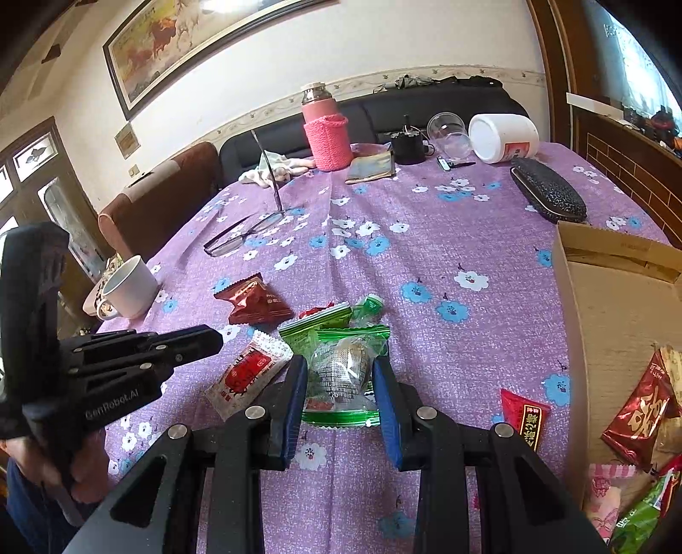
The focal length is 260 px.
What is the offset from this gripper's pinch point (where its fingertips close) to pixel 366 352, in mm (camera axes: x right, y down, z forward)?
(12, -10, -10)

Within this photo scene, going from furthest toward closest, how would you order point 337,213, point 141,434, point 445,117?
point 445,117 → point 337,213 → point 141,434

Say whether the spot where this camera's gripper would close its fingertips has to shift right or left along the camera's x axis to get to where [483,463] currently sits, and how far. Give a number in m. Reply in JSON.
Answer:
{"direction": "right", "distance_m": 0.045}

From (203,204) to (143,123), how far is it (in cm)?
117.0

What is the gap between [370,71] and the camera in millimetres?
1100

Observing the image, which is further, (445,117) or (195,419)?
(445,117)

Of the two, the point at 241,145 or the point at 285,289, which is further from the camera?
the point at 241,145

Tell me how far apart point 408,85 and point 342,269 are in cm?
144.5

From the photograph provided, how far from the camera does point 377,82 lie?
1.142 m

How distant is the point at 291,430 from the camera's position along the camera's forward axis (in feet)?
0.258

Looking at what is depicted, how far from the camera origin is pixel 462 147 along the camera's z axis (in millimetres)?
364

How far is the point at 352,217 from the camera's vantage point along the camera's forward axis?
30.3 centimetres

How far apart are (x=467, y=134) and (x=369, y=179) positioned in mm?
200

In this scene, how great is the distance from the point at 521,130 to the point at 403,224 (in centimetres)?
29.0

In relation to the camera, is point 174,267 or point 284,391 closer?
point 284,391

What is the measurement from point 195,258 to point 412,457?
0.400 meters

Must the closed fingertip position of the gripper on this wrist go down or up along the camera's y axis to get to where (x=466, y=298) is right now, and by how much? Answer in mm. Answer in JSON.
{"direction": "up", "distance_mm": 33}

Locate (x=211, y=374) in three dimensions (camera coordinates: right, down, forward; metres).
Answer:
(-0.108, 0.069, 0.200)

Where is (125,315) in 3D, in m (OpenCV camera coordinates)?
(-0.312, 0.031, 0.291)

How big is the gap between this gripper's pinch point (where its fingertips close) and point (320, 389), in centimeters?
1.9

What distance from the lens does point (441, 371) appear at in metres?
0.149

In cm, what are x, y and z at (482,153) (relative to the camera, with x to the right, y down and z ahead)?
(24.0, -23.3, 33.8)

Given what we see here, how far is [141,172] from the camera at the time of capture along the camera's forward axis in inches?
68.72

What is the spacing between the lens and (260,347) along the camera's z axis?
0.624 feet

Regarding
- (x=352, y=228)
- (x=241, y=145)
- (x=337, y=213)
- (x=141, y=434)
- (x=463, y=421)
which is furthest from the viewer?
(x=241, y=145)

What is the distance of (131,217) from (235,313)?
1308 millimetres

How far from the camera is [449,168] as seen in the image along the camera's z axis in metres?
0.358
